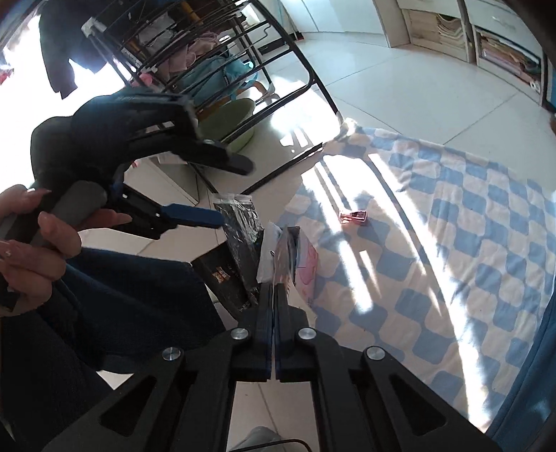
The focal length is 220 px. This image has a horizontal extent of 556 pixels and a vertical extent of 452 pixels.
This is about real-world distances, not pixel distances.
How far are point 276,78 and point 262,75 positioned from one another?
21.6 cm

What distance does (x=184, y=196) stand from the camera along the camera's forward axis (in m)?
0.689

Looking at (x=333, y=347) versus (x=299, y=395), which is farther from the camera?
(x=299, y=395)

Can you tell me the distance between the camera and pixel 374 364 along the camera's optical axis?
60 mm

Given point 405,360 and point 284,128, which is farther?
point 284,128

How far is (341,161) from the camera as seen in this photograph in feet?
1.826

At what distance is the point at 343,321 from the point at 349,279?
8.0 centimetres

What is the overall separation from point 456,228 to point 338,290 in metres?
0.277

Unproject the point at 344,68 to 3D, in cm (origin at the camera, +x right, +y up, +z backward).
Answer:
(35.3, 83.6, -91.2)

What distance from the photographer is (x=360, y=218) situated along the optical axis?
1.428 ft

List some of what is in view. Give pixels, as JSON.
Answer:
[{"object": "black wire rack", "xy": [213, 67]}]

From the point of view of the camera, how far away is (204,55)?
696mm

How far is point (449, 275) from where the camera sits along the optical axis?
0.303m

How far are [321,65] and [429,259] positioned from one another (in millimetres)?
1243

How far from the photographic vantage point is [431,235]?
354mm

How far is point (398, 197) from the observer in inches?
16.87

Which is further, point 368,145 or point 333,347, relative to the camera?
point 368,145

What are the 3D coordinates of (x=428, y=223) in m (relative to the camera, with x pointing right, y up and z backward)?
(0.302, 0.007, -0.368)
